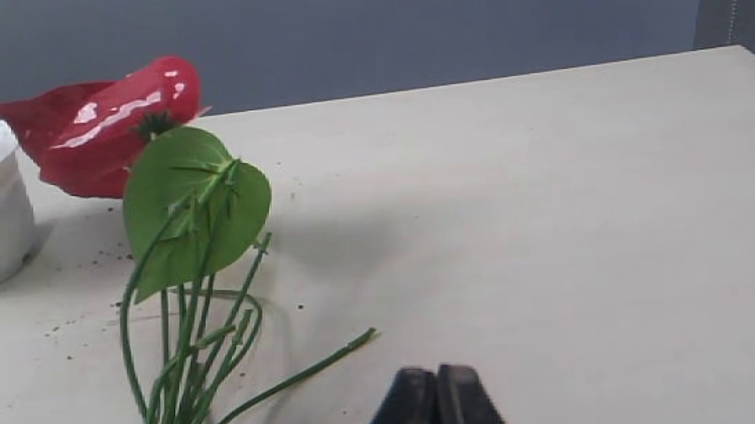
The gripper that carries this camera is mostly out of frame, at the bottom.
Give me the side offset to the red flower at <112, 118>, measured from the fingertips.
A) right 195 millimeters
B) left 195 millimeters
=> B
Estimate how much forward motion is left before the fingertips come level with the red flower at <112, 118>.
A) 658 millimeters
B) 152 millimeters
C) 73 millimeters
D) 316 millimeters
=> D
